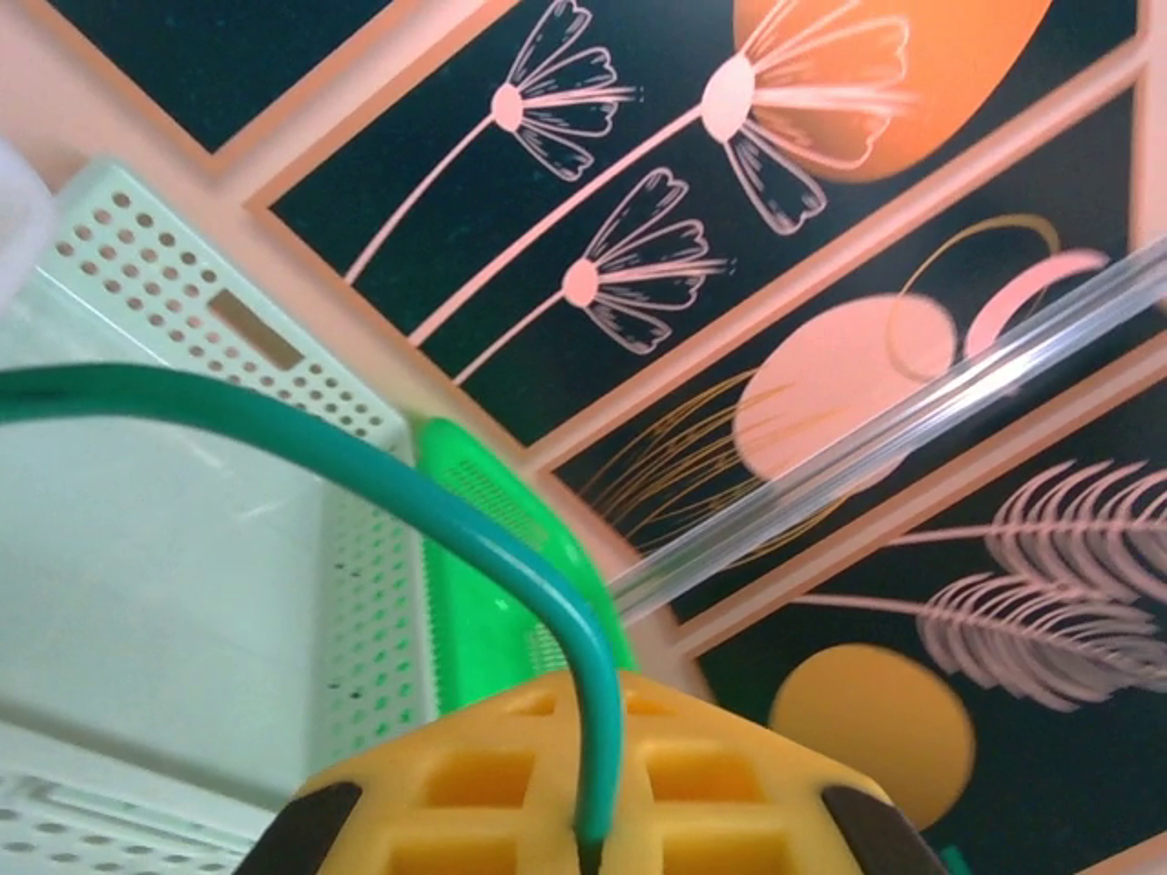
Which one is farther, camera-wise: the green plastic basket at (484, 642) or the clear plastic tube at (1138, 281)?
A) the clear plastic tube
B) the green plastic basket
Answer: A) the clear plastic tube
